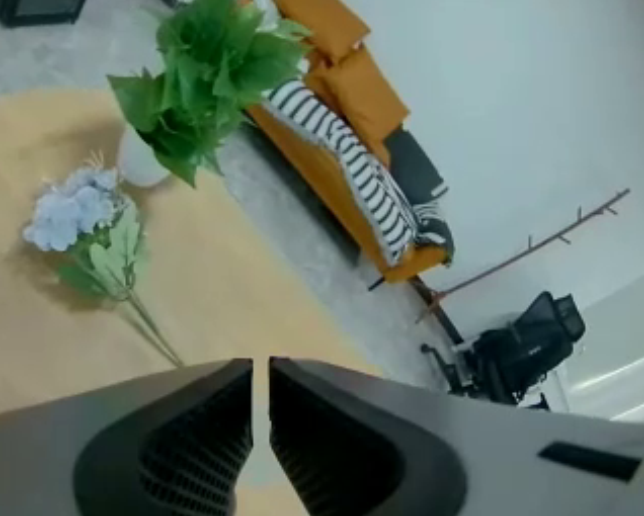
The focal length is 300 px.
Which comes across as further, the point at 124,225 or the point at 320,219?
the point at 320,219

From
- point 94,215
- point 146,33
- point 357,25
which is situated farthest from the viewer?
point 357,25

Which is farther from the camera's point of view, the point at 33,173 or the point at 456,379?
the point at 456,379

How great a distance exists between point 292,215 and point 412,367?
1.198m

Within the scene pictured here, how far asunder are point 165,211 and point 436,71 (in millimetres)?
1846

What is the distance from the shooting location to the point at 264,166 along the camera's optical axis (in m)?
1.546

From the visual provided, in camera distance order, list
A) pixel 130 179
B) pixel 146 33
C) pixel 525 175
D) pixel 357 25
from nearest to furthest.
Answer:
pixel 130 179, pixel 146 33, pixel 357 25, pixel 525 175

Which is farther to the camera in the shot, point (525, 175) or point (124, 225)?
point (525, 175)

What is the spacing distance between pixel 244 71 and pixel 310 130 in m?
1.171

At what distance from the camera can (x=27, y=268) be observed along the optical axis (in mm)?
243

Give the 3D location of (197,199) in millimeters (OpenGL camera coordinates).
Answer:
(-213, 98, -489)

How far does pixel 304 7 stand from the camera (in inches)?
52.52

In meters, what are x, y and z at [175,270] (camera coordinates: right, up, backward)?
(-0.206, -0.022, -0.406)

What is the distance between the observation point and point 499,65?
4.998 feet

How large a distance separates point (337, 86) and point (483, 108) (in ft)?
3.074

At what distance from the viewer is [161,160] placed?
1.087 feet

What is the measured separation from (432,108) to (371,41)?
1.827 ft

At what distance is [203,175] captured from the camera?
1.717 feet

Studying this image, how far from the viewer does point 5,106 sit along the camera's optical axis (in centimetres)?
24.9

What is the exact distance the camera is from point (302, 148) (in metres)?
1.408

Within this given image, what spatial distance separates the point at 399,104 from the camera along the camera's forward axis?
5.606 feet

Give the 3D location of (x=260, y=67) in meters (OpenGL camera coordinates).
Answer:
(-0.057, 0.188, -0.262)

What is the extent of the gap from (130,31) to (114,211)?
161.2 cm
